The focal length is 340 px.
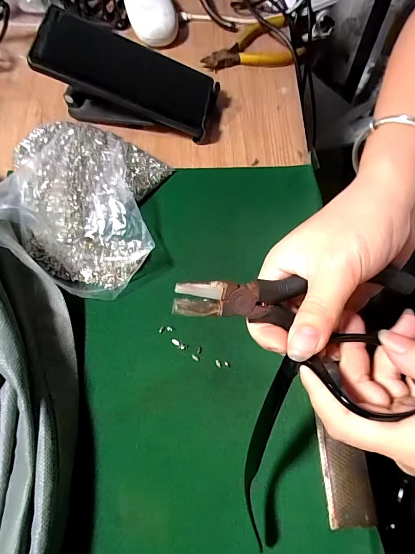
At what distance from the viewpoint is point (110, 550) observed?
0.227 metres

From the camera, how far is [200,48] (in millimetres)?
451

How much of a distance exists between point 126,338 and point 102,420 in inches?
2.63

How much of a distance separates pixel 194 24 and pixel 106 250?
0.336 meters

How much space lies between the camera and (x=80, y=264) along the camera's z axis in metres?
0.314

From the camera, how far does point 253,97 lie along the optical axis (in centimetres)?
40.6

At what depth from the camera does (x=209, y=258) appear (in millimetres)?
320

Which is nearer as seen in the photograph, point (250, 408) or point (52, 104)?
point (250, 408)

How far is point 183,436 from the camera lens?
0.836 feet

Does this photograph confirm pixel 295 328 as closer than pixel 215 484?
Yes

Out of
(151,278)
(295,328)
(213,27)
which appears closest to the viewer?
(295,328)

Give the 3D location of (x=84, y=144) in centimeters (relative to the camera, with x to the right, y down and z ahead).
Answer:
(-11.3, -12.0, 33.7)

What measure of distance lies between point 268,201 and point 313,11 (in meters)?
0.307

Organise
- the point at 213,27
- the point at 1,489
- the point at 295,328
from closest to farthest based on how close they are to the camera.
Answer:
the point at 295,328 < the point at 1,489 < the point at 213,27

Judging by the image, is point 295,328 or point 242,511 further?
point 242,511

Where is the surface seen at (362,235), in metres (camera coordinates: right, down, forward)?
(0.076, -0.019, 0.165)

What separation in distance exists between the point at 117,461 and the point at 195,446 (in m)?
0.059

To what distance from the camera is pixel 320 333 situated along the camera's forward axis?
16.5cm

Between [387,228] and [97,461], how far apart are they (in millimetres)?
252

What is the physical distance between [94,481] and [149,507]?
4.6cm

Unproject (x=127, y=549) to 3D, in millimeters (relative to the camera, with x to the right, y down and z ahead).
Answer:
(-55, 191, 226)

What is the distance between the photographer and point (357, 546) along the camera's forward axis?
0.216 metres

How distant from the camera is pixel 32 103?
413 mm
